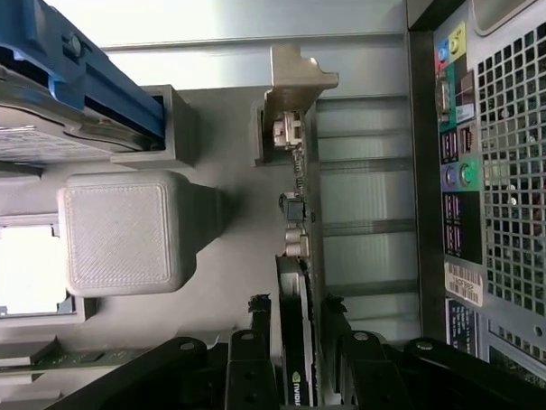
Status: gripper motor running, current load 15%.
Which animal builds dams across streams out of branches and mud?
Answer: Beavers build dams across streams out of branches and mud.
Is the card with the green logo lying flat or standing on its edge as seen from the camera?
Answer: It is standing on its edge, with its narrow side facing the camera.
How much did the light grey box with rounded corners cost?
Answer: The photo can't show what the grey box cost, so I can't tell.
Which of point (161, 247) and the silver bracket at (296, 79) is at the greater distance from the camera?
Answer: the silver bracket at (296, 79)
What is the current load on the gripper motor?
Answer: The current load on the gripper motor is 15%.
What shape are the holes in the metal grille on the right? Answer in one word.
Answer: Square
